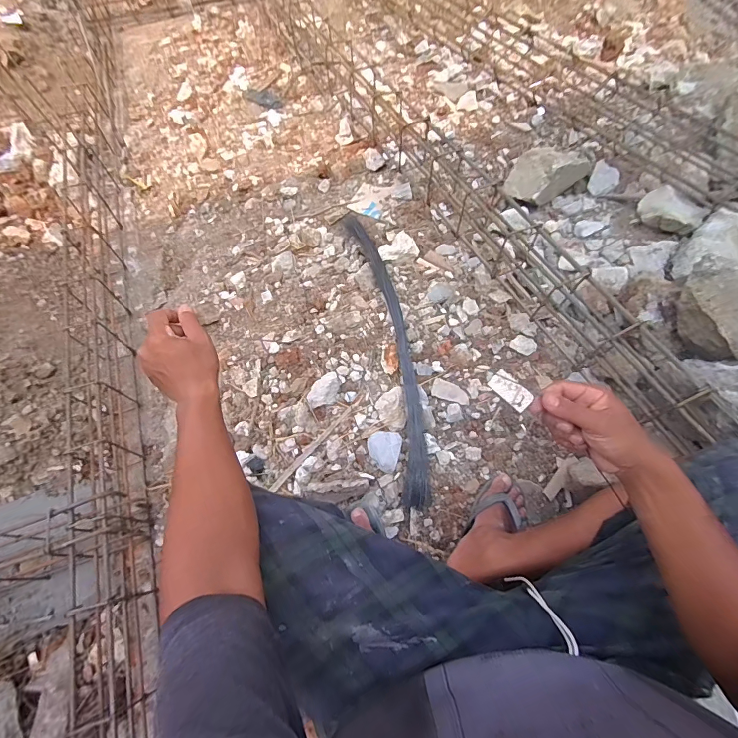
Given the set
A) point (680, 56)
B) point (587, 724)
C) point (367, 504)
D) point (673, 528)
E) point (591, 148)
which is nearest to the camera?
point (587, 724)

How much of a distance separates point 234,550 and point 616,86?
4.776ft

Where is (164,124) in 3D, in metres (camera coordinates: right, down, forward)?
(-0.753, -0.902, 1.454)

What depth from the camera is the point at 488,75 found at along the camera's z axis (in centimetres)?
138.5

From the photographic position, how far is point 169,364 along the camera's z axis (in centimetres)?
47.9

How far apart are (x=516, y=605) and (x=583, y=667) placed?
101 mm

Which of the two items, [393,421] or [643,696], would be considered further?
[393,421]

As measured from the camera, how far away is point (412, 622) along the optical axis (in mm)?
459

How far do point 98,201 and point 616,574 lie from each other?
167.6 centimetres

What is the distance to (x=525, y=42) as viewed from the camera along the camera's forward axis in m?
1.299

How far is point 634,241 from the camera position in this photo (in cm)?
106.7

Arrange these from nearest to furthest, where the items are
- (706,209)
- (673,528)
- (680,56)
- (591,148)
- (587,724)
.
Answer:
(587,724)
(673,528)
(706,209)
(591,148)
(680,56)

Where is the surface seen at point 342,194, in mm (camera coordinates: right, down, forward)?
(-84, -548, 1239)

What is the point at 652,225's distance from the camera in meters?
1.036

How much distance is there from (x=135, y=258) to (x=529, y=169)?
1.235 meters

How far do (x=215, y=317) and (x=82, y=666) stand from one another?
32.80 inches

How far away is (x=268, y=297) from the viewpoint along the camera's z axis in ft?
3.346

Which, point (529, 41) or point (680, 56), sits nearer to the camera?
point (529, 41)

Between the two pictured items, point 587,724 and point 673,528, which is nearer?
point 587,724

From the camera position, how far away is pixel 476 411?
874mm

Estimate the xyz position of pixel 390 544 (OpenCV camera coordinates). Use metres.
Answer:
(0.027, 0.224, 0.504)

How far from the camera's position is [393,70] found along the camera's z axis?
1523mm

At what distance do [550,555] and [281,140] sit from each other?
147.5 cm
